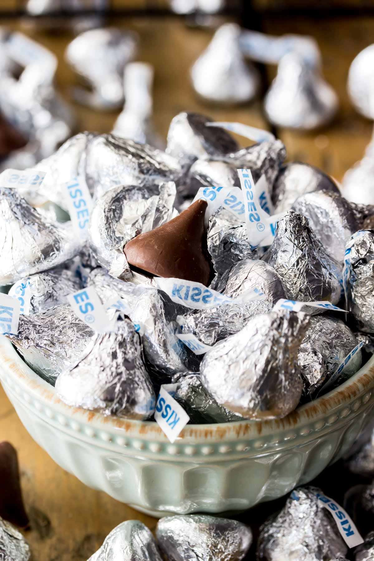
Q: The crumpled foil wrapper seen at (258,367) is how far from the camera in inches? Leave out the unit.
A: 7.6
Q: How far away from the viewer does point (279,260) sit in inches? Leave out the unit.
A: 8.7
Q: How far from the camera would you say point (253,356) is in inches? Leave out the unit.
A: 7.6
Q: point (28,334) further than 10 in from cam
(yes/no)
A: no
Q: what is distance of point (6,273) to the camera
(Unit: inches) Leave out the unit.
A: 8.9
